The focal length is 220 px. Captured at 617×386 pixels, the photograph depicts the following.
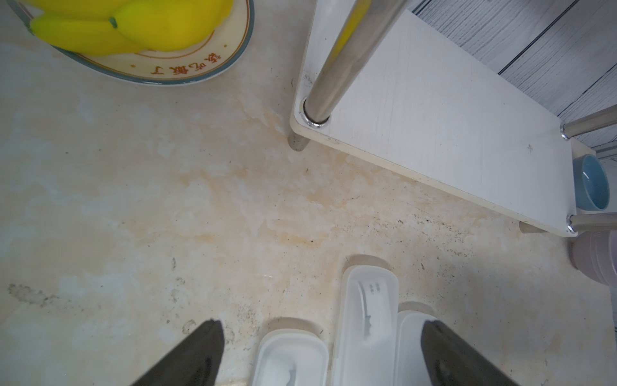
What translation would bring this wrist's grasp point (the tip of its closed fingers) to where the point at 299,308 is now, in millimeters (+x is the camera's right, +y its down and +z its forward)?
(-19, 56, 142)

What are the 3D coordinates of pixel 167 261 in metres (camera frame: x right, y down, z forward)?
(-0.137, 0.049, 0.199)

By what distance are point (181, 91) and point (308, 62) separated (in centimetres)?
13.4

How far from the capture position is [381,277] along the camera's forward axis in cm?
26.4

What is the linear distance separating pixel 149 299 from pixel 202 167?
0.121 meters

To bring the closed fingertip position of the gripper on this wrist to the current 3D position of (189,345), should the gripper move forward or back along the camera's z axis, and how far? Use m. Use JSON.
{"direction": "back", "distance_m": 0.020}

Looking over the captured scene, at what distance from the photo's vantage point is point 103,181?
0.621 ft

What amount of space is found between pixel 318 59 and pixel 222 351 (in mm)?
231

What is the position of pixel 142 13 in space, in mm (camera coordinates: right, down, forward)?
(-131, -134, 162)

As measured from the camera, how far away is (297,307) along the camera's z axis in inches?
9.31

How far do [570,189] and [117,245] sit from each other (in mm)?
634

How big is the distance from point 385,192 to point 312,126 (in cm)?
15.3

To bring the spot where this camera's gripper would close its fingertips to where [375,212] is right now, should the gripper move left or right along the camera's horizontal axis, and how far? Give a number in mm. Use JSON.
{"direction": "right", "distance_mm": 80}

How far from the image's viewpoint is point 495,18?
36.2 centimetres

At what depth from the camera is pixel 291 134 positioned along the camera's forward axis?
0.801 ft

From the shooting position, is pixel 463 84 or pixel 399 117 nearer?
pixel 399 117

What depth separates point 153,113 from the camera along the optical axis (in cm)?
21.0

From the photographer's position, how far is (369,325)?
0.255 metres

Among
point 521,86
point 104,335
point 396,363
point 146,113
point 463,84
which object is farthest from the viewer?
point 521,86

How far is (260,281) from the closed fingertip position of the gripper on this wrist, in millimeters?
145

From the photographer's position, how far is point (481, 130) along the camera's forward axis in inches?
11.61

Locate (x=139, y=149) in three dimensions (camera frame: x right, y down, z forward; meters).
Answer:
(-0.165, -0.049, 0.202)

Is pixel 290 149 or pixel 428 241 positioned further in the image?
pixel 428 241

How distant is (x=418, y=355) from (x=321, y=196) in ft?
0.764

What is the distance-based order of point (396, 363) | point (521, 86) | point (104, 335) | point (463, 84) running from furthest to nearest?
1. point (521, 86)
2. point (463, 84)
3. point (396, 363)
4. point (104, 335)

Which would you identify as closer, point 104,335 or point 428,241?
point 104,335

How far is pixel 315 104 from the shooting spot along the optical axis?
0.599 feet
